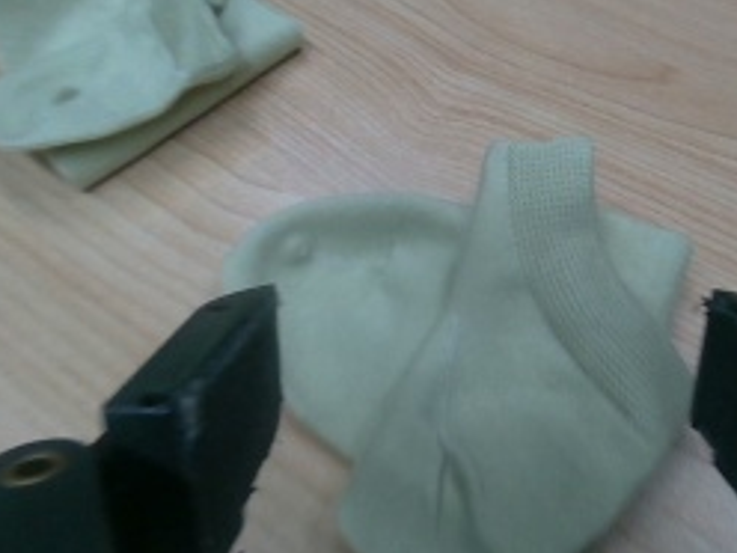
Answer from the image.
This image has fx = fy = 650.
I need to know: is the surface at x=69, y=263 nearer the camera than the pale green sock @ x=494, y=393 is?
No
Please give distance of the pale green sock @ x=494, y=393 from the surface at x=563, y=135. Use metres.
0.085 metres or so.
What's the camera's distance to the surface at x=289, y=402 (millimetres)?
I'd say 143 millimetres.
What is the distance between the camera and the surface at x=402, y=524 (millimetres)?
117 millimetres from the camera.
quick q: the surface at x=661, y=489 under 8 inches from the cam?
Yes
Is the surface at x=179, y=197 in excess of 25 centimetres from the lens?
No
